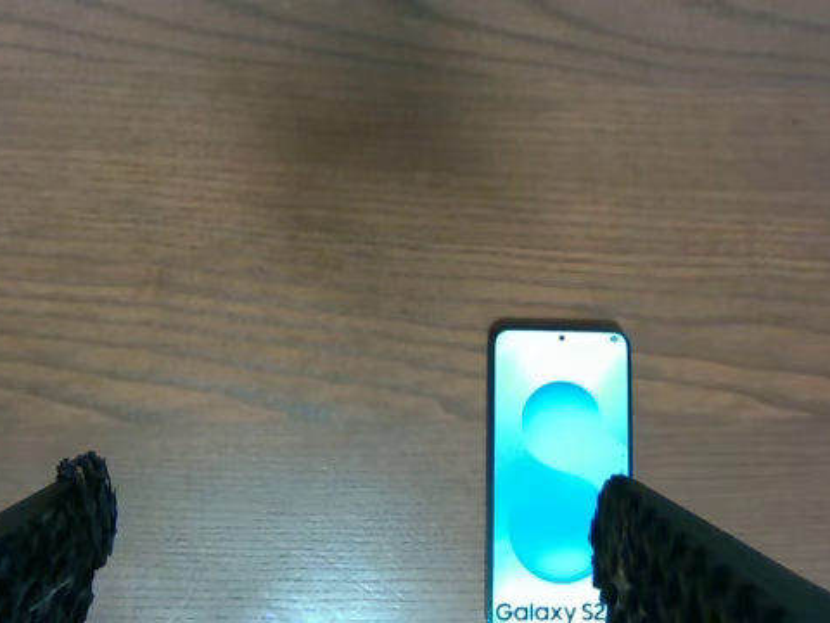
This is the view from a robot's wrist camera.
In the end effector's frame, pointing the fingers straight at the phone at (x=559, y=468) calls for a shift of 10.6 centimetres to the right and 12.5 centimetres down.
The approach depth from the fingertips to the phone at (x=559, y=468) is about 15.2 centimetres.
